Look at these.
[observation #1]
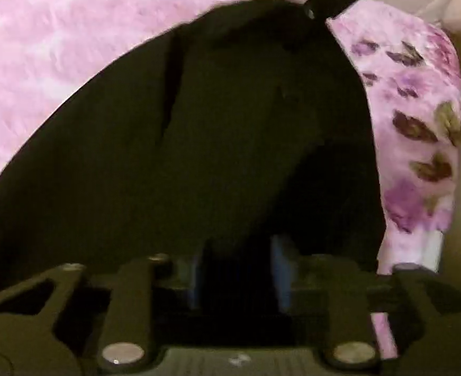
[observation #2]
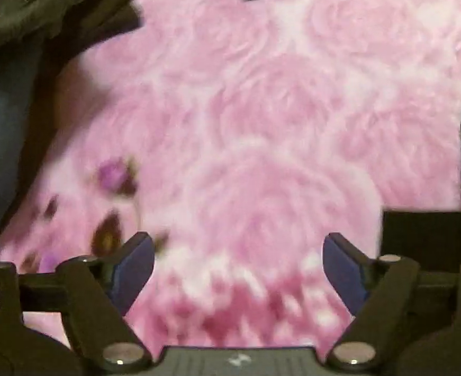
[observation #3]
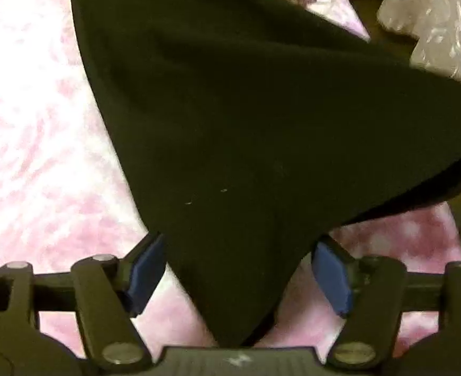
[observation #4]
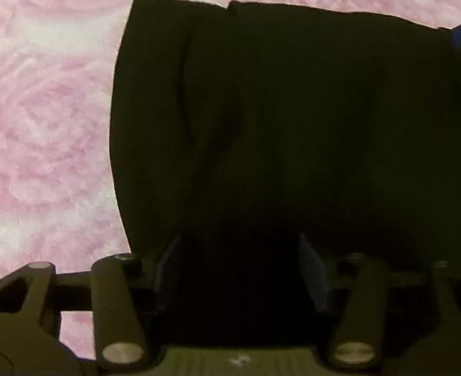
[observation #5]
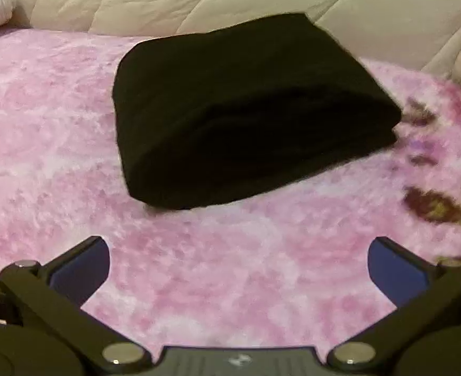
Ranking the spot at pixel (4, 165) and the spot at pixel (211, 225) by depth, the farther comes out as the spot at pixel (4, 165).
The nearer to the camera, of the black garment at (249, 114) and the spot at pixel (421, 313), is the spot at pixel (421, 313).
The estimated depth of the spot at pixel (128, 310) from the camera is 10 in.
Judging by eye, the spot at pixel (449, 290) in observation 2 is 3 in from the camera.
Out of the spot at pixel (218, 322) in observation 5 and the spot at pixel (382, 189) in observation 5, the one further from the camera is the spot at pixel (382, 189) in observation 5.
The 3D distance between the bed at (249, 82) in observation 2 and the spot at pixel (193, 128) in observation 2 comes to 3 in.
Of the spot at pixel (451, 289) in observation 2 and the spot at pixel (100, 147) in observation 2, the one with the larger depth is the spot at pixel (100, 147) in observation 2.
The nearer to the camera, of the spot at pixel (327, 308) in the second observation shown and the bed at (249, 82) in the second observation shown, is the spot at pixel (327, 308) in the second observation shown.
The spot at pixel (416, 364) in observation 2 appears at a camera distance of 2 in.
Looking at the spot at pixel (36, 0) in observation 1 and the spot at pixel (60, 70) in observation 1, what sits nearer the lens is the spot at pixel (60, 70) in observation 1.
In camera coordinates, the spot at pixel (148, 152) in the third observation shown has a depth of 10 in.
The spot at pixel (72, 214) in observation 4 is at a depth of 9 in.
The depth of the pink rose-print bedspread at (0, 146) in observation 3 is 10 in.
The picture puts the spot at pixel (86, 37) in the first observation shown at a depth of 22 in.
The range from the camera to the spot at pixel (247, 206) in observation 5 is 13 in.
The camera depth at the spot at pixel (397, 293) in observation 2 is 3 in.
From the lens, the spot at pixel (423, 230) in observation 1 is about 15 in away.
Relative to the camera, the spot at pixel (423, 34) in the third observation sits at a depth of 39 in.
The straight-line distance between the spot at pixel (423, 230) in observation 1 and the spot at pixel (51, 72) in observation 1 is 21 in.
